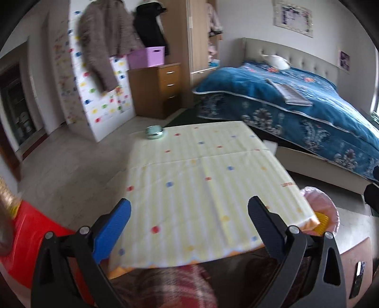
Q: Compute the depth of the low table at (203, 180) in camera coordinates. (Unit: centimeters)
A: The low table at (203, 180) sits about 34.3 centimeters away.
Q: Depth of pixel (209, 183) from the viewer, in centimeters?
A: 33.5 centimeters from the camera.
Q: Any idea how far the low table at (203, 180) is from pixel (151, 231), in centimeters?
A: approx 16.8 centimeters
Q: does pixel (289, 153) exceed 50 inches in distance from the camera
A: No.
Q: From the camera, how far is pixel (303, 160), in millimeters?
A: I'd say 640 millimeters.
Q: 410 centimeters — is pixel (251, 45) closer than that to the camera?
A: Yes.
